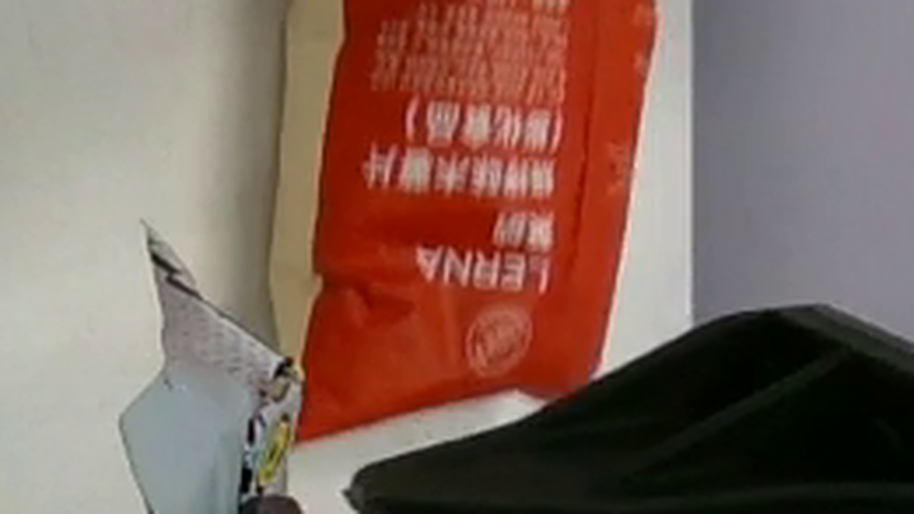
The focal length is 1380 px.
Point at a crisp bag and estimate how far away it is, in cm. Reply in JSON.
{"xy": [474, 8], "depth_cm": 43.6}
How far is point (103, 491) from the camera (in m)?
0.454
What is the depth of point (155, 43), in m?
0.449
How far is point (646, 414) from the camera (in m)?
0.225
